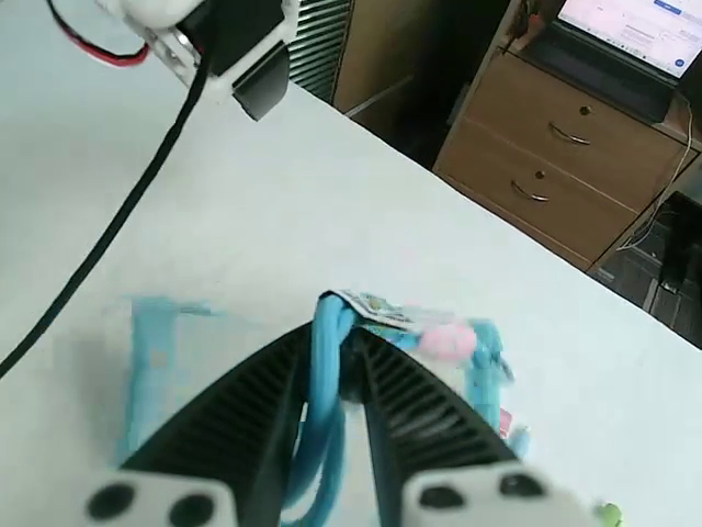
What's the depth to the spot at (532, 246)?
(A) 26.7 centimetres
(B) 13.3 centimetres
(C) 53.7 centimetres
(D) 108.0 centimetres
C
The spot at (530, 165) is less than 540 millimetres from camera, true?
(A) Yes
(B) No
B
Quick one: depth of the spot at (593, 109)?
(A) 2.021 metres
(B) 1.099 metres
B
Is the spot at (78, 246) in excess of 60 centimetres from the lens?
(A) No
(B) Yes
A
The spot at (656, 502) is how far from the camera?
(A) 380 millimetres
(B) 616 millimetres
A
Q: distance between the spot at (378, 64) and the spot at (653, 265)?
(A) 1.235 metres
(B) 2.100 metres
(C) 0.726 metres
A
